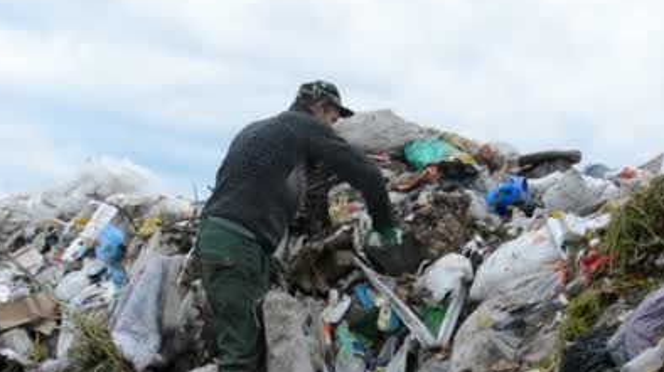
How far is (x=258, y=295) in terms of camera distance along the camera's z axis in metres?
3.24

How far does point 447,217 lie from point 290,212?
136 cm

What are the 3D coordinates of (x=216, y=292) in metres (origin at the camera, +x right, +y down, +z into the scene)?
(-0.51, 0.47, 3.24)

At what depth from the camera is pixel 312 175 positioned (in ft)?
13.8

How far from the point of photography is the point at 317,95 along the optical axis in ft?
12.1

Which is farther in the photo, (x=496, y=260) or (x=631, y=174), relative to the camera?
(x=631, y=174)

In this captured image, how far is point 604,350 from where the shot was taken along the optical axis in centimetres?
264

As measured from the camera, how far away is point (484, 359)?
324 cm

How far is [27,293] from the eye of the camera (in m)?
5.40

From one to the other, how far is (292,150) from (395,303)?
3.50 feet

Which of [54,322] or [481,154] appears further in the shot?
[481,154]

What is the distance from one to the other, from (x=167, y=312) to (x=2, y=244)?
3699mm

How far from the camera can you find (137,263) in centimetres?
497

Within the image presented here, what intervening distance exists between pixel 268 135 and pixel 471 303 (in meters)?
1.42

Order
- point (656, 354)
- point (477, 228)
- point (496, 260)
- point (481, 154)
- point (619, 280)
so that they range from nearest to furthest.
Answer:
point (656, 354) < point (619, 280) < point (496, 260) < point (477, 228) < point (481, 154)

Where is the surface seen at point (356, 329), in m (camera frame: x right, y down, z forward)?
(0.14, 0.79, 3.99)

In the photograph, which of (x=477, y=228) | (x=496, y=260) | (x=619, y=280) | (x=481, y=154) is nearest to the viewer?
(x=619, y=280)

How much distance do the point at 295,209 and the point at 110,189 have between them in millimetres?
4422

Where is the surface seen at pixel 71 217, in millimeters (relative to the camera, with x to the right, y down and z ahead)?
(-2629, 326, 7411)

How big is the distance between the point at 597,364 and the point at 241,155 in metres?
1.74

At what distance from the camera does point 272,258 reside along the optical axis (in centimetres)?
372

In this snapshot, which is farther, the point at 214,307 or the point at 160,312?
the point at 160,312

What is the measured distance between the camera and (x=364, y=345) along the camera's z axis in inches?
155
